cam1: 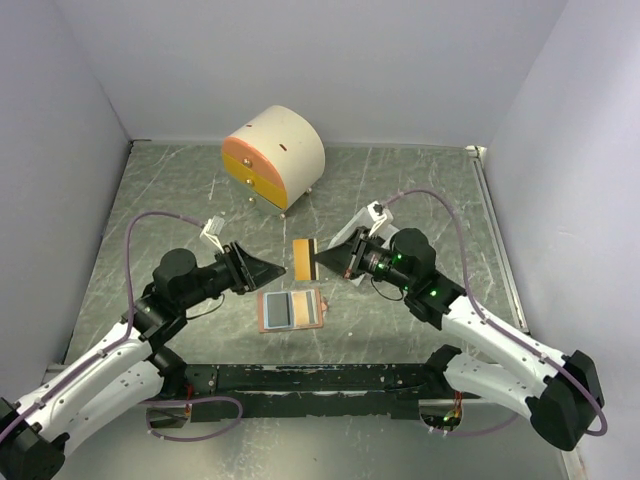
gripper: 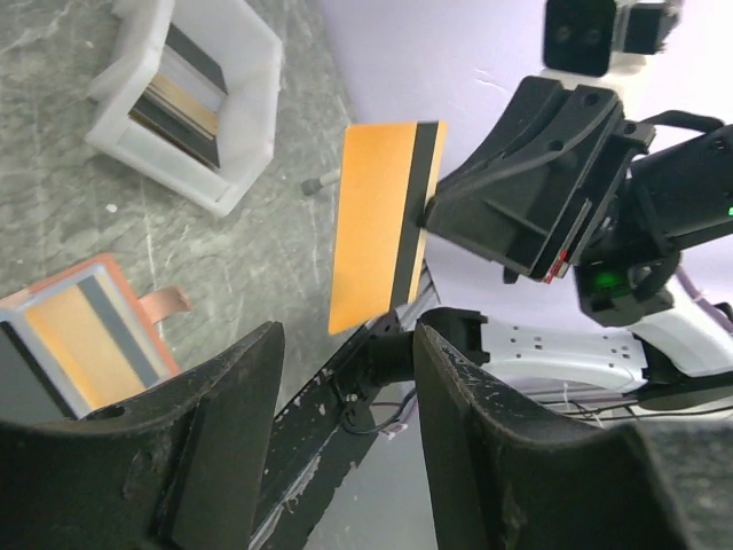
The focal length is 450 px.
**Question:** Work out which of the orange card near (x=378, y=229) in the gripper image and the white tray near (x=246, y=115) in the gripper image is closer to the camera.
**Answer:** The orange card

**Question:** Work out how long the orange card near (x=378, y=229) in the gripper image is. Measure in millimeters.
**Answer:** 84 mm

